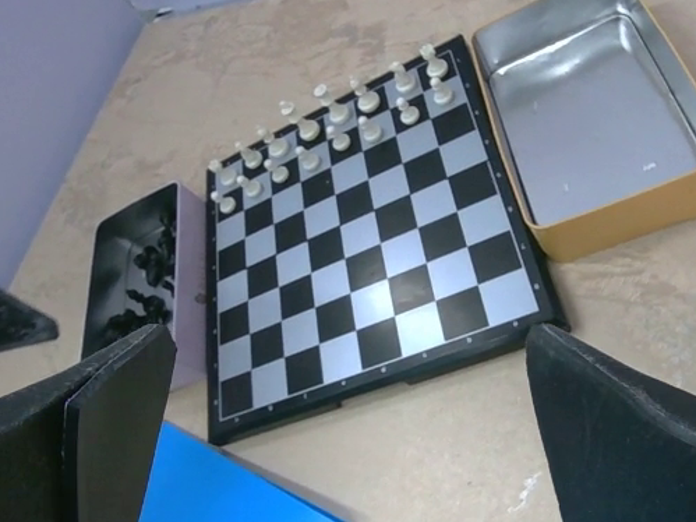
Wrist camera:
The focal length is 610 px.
Q1. Euclidean distance, fingertips → the board at (381, 282)? In mm, please.
A1. 299 millimeters.

Q2. Are my fingertips within 900 millimeters of the tray at (607, 136)?
A2. Yes.

